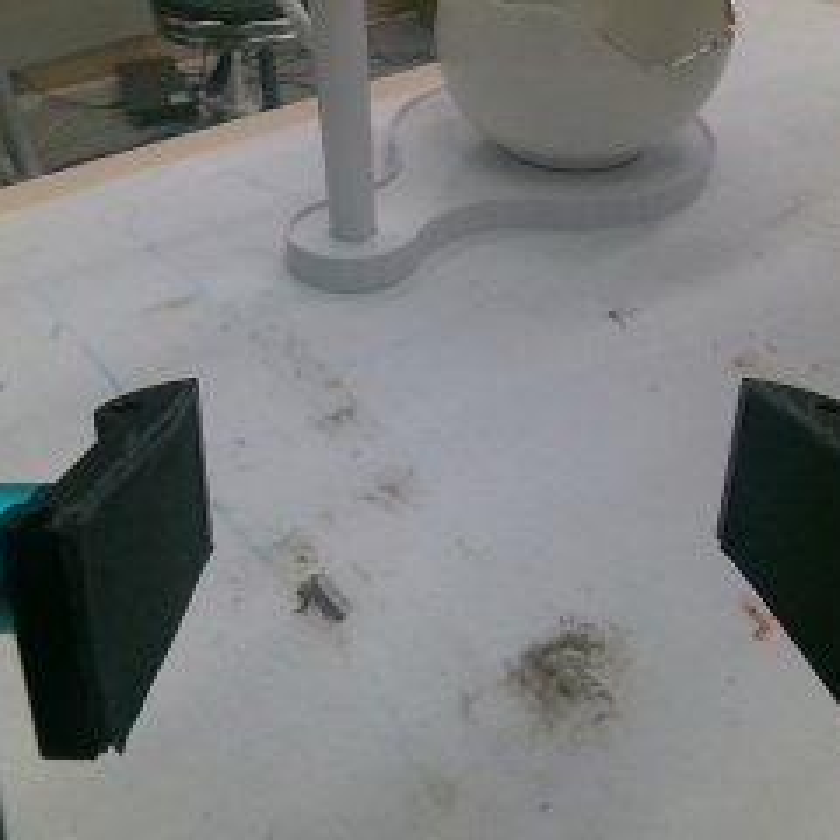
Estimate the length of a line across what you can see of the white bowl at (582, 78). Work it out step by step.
Actual size ≈ 11.8 cm
Edges: (449, 84), (715, 84)
Size in the image = 715 - 449 = 266 px
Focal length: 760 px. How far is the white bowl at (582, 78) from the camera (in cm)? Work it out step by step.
Distance = focal length * actual size / size in the image = 760 * 11.8 / 266 = 33.7 cm
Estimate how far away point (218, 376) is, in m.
0.278
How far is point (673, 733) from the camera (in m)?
0.177
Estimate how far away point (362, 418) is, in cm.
26.0
